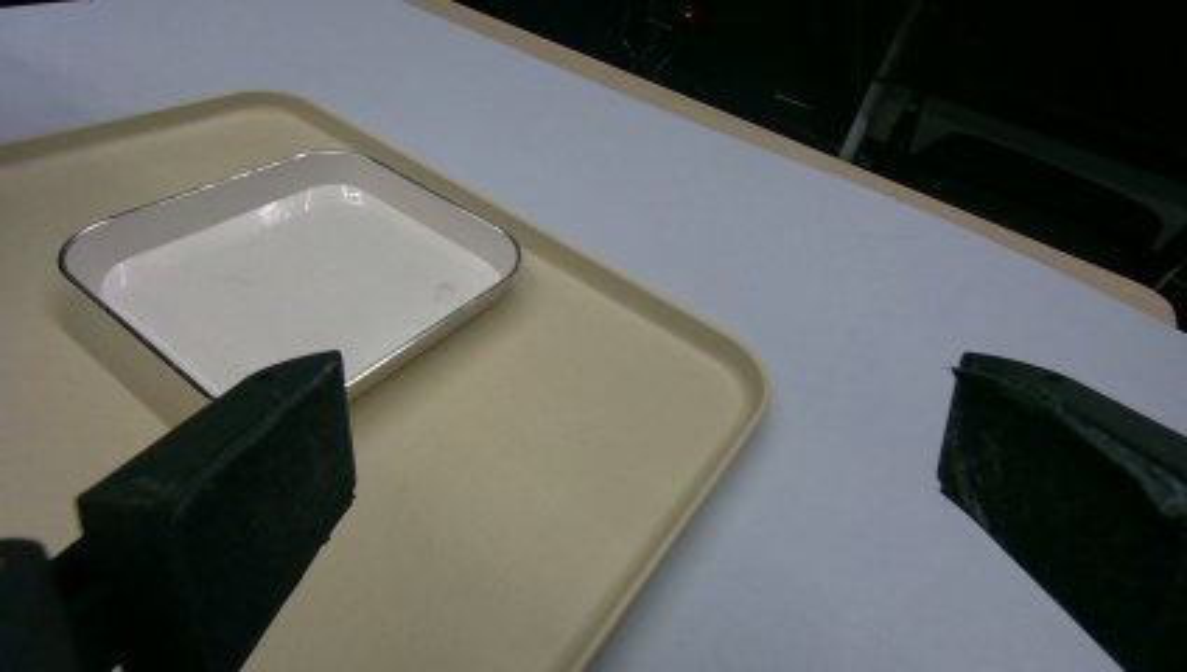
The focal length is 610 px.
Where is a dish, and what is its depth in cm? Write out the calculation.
Location: (281, 273)
Edge pixels: (139, 337), (484, 221)
Size in the image = sqrt((484 - 139)^2 + (337 - 221)^2) = 364 px
Actual size ≈ 15.9 cm
Depth = focal length * actual size / size in the image = 610 * 15.9 / 364 = 26.6 cm
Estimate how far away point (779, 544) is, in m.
0.219
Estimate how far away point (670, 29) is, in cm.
184.1
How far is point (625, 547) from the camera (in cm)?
20.7
